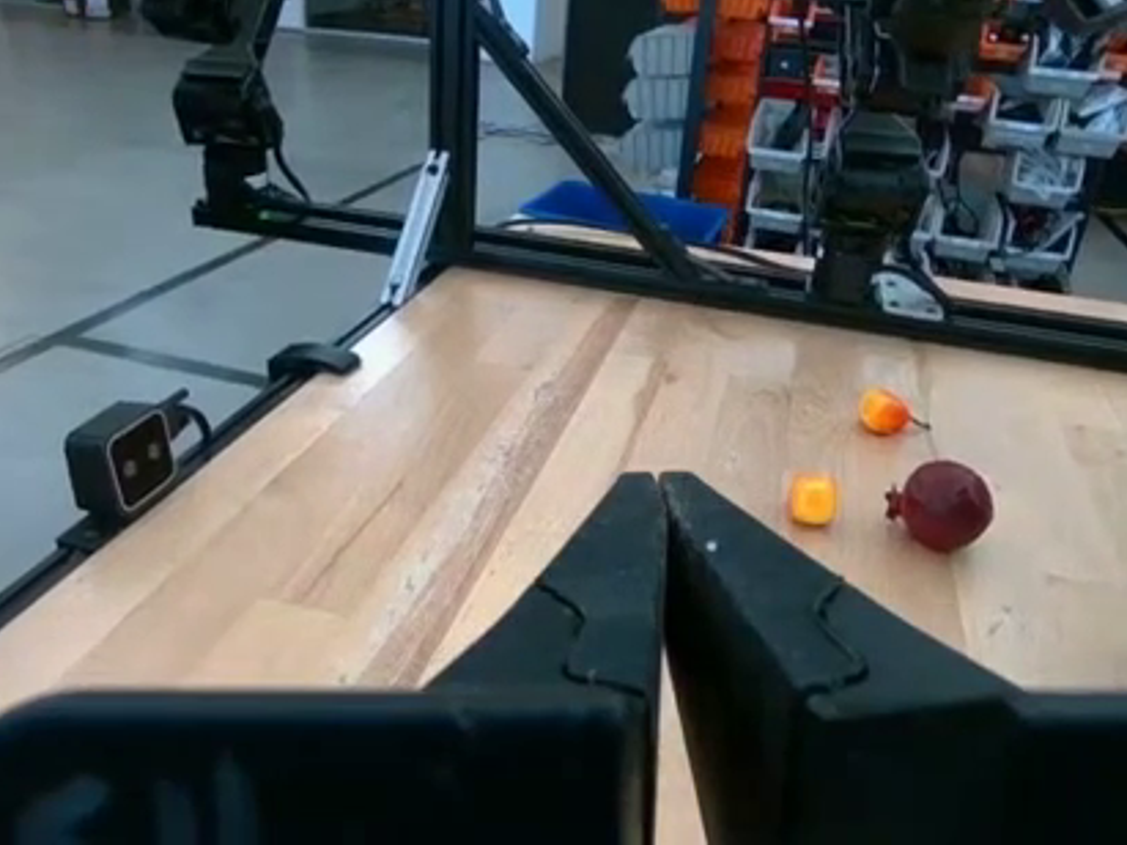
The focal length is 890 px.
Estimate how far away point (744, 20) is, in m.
2.689
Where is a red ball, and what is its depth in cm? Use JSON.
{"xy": [941, 503], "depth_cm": 47.7}
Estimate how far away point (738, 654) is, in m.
0.071
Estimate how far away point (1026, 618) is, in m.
0.442
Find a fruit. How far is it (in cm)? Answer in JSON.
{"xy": [887, 415], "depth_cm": 59.9}
